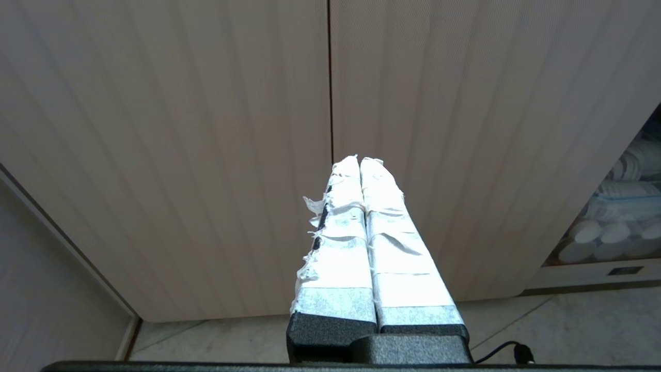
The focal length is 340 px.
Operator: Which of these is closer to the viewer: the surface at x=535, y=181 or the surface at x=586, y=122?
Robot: The surface at x=586, y=122 is nearer the lens.
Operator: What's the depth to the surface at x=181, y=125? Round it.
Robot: Around 39 cm.
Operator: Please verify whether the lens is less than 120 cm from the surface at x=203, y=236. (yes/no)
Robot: yes
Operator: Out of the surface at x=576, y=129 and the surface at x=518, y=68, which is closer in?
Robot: I'd say the surface at x=518, y=68.
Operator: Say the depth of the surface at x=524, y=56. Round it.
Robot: The camera is 36 cm from the surface at x=524, y=56.
